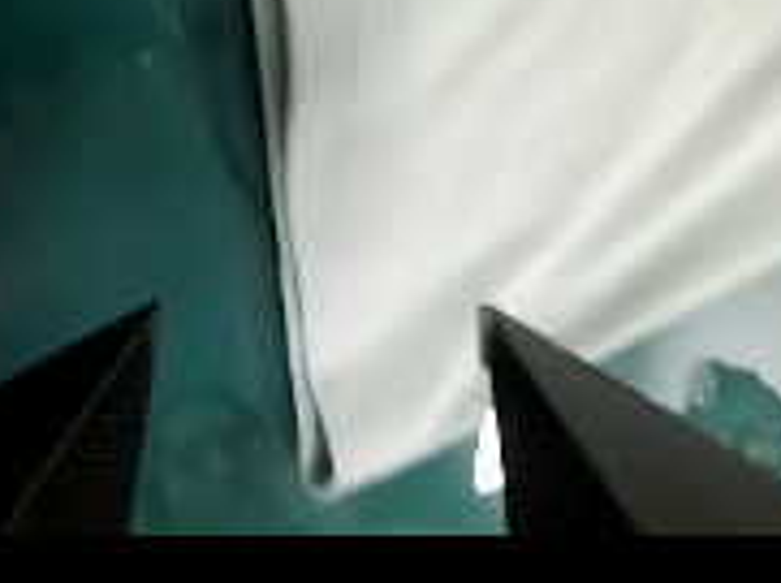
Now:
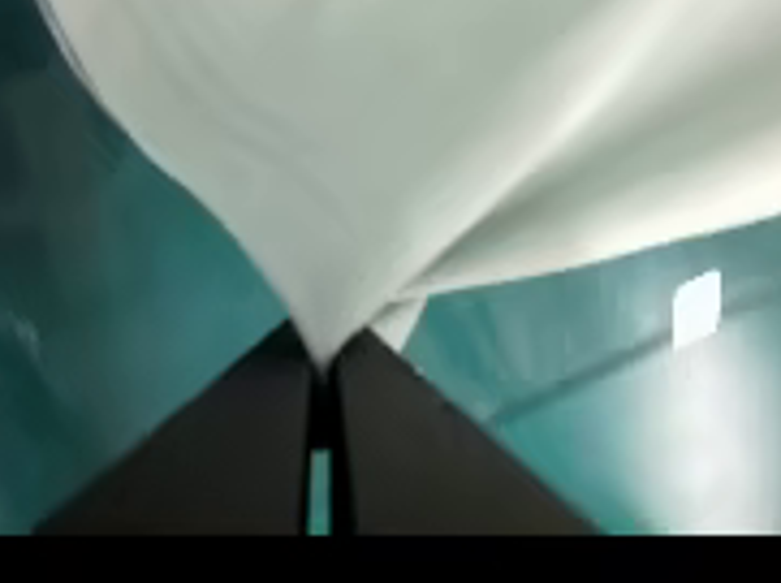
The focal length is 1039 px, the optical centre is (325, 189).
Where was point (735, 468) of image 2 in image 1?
out of view
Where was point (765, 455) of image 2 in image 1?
out of view
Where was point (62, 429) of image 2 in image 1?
out of view
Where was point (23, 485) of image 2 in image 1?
out of view
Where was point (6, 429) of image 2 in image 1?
out of view
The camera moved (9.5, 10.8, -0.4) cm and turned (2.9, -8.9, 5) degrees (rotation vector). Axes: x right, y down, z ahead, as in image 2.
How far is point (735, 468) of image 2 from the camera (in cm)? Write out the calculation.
In image 1: out of view, so can't triangulate
Estimated depth ≈ 42.5 cm
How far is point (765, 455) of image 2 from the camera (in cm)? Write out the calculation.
In image 1: out of view, so can't triangulate
Estimated depth ≈ 43.1 cm
